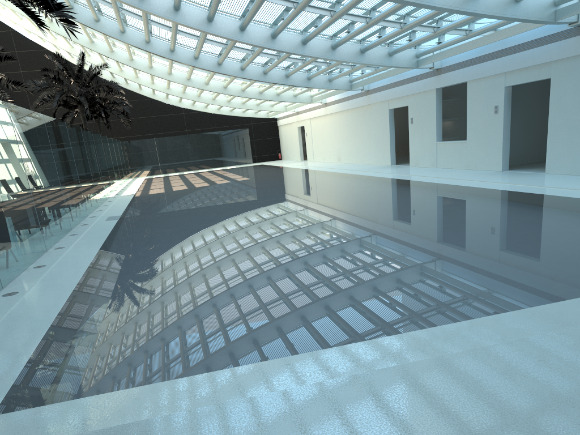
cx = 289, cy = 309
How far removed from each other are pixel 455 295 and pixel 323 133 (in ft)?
86.8

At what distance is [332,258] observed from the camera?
6.64 meters

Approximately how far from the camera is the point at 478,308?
4.34 meters

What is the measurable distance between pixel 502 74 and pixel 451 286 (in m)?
11.4

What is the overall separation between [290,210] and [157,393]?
342 inches

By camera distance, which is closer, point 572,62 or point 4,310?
point 4,310

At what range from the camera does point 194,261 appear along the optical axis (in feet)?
24.2

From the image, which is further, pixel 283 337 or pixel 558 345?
pixel 283 337

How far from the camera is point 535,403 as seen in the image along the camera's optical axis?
275 centimetres

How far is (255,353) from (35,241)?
6630 millimetres

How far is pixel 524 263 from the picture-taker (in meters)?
5.47

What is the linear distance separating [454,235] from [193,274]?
12.4ft

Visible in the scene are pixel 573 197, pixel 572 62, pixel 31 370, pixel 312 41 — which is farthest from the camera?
pixel 312 41

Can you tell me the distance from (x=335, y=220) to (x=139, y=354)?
622cm

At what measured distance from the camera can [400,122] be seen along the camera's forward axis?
2866 cm

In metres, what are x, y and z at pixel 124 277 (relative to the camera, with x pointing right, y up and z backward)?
(-2.32, 0.45, -6.90)

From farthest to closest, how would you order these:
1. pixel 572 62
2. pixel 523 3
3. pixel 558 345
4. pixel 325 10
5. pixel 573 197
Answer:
1. pixel 325 10
2. pixel 572 62
3. pixel 523 3
4. pixel 573 197
5. pixel 558 345

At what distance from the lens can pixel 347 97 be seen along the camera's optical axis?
24.5 metres

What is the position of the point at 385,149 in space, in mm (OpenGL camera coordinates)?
(4142, 6950, -21430)

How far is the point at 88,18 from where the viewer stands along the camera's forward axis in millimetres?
18657

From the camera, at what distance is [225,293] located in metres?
5.63

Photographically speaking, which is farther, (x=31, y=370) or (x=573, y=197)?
(x=573, y=197)

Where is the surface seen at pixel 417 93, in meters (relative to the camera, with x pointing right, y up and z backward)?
(4.65, 7.89, -18.08)
